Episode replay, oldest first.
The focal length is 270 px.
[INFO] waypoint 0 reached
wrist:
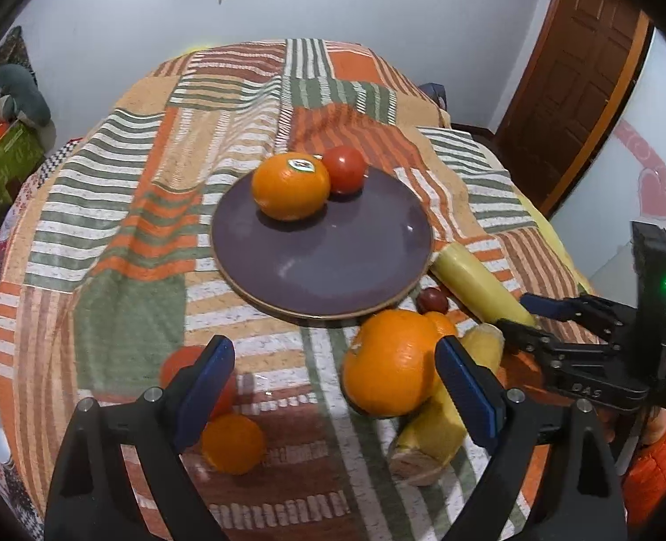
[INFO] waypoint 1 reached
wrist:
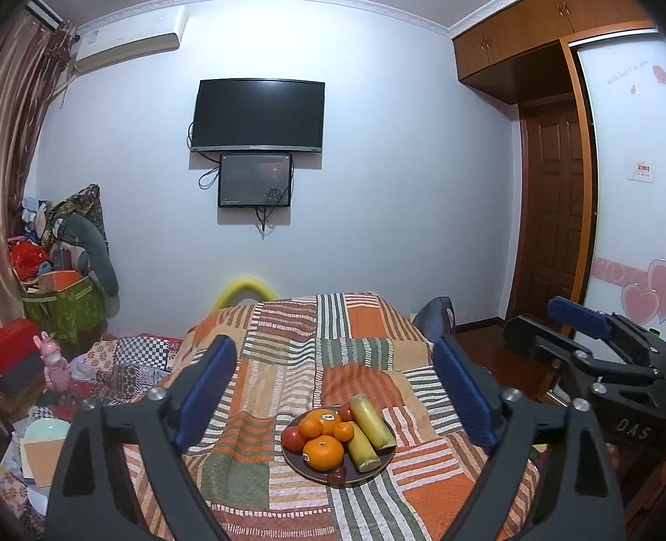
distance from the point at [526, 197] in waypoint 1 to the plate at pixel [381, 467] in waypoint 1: 228.7 centimetres.
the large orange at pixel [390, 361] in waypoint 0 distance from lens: 12.5 centimetres.
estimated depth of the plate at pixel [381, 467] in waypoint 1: 32.9 centimetres.
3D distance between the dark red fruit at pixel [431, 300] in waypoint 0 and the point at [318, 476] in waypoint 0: 14.0 centimetres.
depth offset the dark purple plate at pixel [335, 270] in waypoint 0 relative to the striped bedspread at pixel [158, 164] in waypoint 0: -5.8 centimetres.
